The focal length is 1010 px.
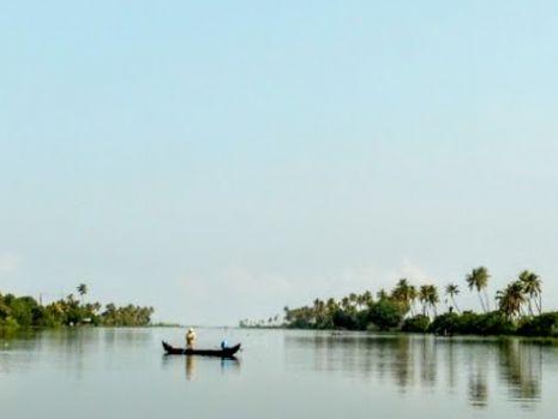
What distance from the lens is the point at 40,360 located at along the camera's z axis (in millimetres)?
71596

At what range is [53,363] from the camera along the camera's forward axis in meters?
69.3

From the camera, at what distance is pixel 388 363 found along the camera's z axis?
79.0 m

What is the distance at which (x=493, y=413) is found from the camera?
38227 millimetres

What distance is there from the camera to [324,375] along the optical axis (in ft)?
203

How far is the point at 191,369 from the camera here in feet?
218
